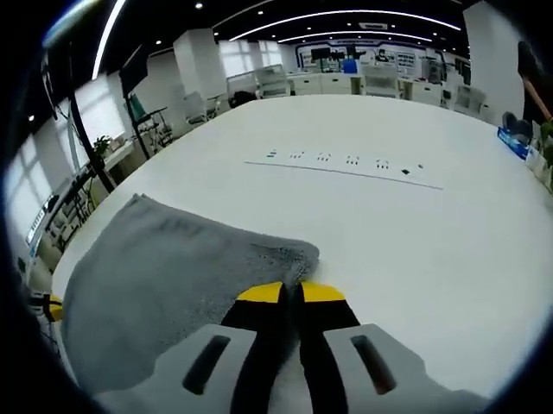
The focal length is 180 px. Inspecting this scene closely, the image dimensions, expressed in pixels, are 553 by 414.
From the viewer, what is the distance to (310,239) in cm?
15.5

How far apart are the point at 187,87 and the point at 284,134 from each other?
4.19 metres

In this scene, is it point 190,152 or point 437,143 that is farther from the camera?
point 190,152

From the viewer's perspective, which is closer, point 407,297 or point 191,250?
point 407,297

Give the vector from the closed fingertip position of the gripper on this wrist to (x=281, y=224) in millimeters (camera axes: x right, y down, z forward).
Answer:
(-17, -33, 46)

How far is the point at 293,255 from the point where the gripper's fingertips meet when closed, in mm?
17

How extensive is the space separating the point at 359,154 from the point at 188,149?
41.3 cm

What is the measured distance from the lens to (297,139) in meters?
0.32

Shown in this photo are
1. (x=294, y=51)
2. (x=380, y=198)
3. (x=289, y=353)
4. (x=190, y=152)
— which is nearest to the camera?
(x=289, y=353)

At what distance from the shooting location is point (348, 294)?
0.11 m

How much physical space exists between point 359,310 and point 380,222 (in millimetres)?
84

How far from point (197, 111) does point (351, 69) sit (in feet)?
8.89

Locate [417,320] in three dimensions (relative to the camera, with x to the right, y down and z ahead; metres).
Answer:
(0.090, 0.082, 0.080)

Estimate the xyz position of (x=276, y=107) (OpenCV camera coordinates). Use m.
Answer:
(-0.039, -0.338, 0.593)

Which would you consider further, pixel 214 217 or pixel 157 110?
pixel 157 110

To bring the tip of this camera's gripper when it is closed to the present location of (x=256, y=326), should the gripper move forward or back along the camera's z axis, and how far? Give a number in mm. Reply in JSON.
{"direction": "back", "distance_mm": 65}

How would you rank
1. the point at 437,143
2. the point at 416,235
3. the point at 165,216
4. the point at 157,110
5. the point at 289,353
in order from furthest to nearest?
the point at 157,110 > the point at 437,143 > the point at 165,216 > the point at 416,235 > the point at 289,353

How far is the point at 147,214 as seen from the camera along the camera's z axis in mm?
205

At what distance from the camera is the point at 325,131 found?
13.22 inches

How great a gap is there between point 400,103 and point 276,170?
574mm

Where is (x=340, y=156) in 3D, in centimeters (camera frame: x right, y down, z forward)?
(7.8, -6.5, 25.1)

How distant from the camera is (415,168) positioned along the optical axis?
0.20 metres

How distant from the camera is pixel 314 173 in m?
0.23

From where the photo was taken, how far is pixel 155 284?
0.395ft

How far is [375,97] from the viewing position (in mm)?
573

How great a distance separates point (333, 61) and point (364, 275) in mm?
5785

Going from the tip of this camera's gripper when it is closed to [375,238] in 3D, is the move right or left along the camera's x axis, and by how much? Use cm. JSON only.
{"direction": "right", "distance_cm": 6.4}
